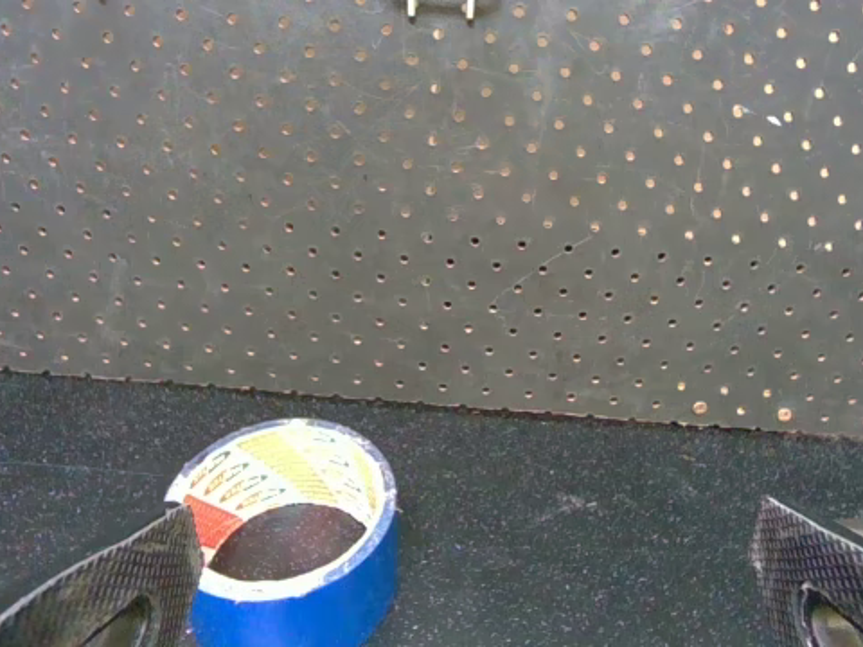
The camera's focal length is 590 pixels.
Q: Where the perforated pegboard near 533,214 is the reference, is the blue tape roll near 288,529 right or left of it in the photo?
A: left
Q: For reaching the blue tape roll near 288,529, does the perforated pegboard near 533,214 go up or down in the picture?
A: down
